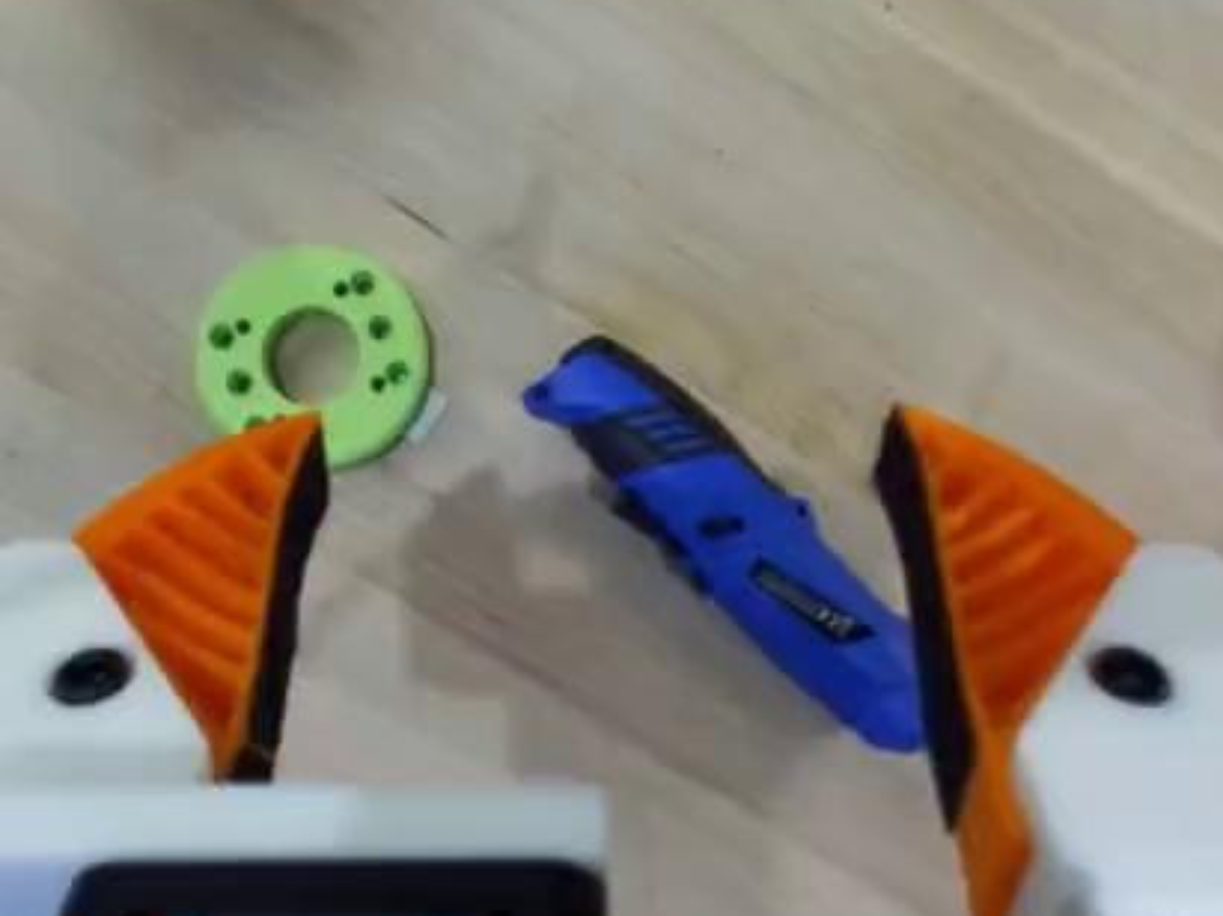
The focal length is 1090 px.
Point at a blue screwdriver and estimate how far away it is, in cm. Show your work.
Position in the image: (736, 554)
Endpoints: (702, 593), (796, 493)
Size in the image = sqrt((796 - 702)^2 + (593 - 493)^2) = 137 px
True size ≈ 5.3 cm
Depth = focal length * true size / size in the image = 1090 * 5.3 / 137 = 42.2 cm
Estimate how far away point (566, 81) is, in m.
0.467
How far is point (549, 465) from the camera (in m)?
0.449
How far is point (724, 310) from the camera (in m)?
0.464
